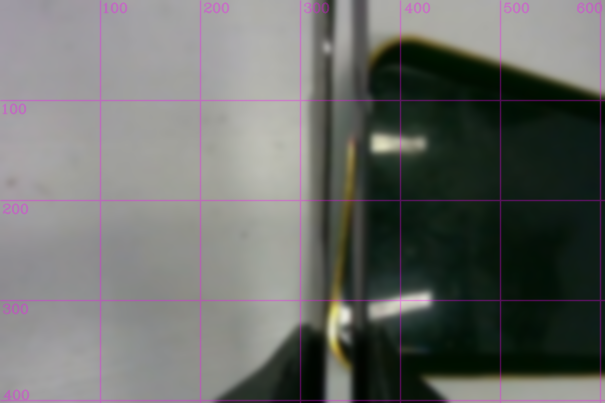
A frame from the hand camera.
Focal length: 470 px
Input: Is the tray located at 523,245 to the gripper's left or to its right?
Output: right
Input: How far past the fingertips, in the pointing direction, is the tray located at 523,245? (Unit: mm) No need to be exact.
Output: 126 millimeters
